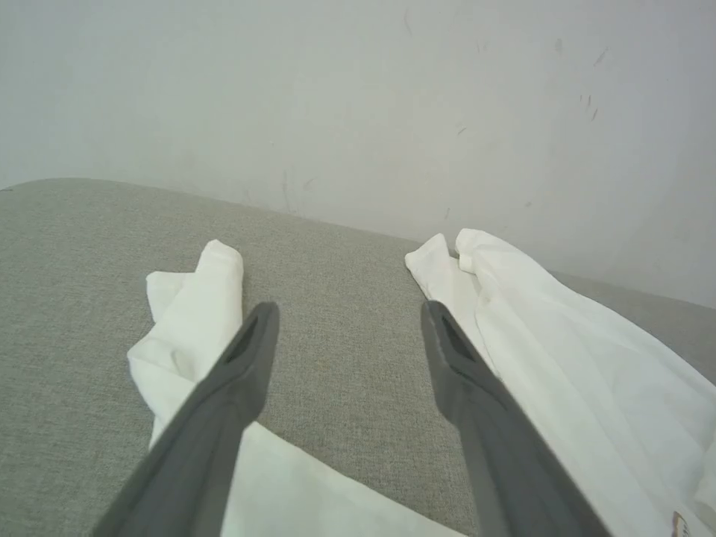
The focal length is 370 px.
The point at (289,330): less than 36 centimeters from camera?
yes
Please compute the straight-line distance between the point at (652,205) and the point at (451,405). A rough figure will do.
72 centimeters
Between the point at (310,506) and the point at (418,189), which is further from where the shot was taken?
the point at (418,189)
